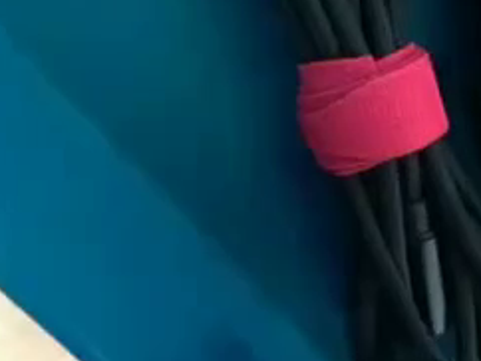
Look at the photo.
**Question:** Sliding the blue bin @ (x=24, y=42) straight sideways out of the frame, which way is the longer trip, right or left?
**Answer:** right

**Question:** Moving sideways, through which edge could the blue bin @ (x=24, y=42) leave the frame only after the longer trip: left or right?
**Answer:** right

